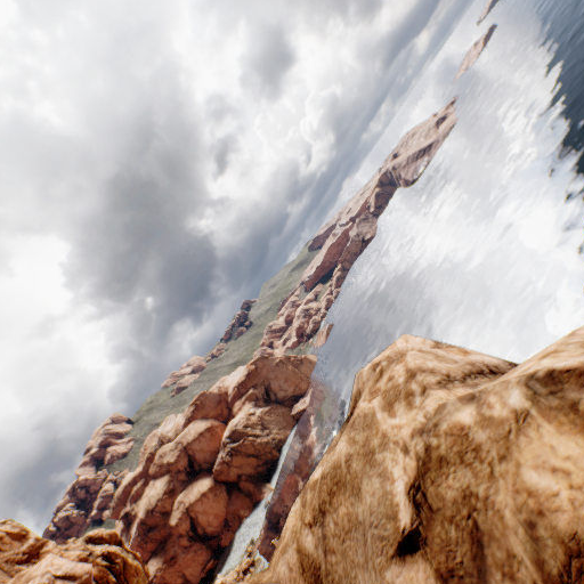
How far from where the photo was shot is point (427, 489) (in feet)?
8.88

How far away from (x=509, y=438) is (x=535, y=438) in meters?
0.19

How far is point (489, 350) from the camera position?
4694 cm

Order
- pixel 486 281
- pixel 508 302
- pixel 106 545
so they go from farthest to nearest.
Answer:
pixel 486 281, pixel 508 302, pixel 106 545

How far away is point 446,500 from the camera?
2.50m

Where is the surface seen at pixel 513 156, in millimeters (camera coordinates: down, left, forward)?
(-28395, -46924, 74385)

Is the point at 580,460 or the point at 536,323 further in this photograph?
the point at 536,323

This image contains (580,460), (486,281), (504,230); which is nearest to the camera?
(580,460)

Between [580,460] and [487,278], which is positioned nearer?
[580,460]

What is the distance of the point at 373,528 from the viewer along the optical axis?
3.12 meters

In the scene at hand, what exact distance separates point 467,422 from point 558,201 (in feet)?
209

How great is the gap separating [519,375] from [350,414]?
11.5ft

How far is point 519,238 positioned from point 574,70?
45941 mm

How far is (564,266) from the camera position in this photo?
4318 cm

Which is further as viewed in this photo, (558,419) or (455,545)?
(455,545)

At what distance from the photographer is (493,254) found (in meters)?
59.8

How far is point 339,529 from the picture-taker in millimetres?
4013

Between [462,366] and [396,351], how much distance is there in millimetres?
1390

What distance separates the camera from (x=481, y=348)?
160 feet

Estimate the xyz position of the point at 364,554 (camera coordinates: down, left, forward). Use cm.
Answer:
(241, -67, 326)

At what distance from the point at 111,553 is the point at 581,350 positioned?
5245 cm

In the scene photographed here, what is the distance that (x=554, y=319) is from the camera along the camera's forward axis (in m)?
39.8

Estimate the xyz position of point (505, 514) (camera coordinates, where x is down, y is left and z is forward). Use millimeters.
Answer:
(1314, -1261, 2042)
